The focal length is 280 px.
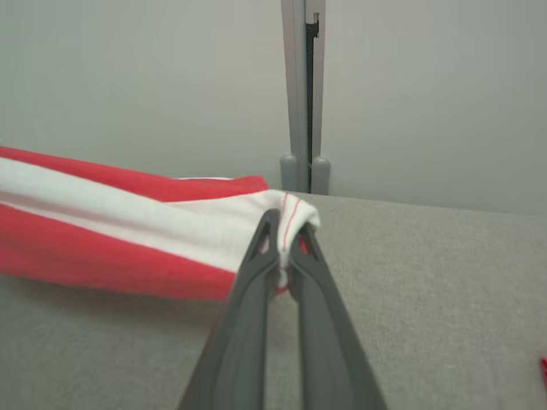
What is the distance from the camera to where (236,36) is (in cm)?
46.8

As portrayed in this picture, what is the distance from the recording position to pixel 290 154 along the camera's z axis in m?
0.594

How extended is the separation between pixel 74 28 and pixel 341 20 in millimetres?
518

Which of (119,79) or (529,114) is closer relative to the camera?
(529,114)

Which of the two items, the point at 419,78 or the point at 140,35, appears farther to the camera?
the point at 140,35

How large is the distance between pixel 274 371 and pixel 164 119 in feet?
1.953

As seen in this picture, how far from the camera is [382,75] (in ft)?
1.447

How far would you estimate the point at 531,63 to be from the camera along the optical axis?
14.38 inches

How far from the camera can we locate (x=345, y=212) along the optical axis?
300 mm

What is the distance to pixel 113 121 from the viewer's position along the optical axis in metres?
0.683

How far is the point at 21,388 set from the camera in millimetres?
186

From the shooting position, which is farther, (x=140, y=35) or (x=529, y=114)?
(x=140, y=35)

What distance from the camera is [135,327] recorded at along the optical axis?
211 millimetres

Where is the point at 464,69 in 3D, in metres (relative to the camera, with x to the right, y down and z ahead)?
(0.288, -0.205, 0.398)

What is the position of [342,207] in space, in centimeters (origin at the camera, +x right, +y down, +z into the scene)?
(7.7, 0.3, 31.0)

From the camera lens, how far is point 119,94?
623 mm

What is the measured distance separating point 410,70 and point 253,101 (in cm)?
27.9

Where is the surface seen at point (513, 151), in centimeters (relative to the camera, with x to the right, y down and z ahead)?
(41.5, -9.2, 45.2)

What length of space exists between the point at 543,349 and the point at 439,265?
8.5 centimetres

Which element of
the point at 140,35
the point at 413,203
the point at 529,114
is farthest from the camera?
the point at 413,203

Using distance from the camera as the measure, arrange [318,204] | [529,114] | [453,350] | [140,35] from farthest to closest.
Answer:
[140,35], [529,114], [318,204], [453,350]

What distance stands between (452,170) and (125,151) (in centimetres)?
77.0

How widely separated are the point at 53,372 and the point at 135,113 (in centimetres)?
58.3
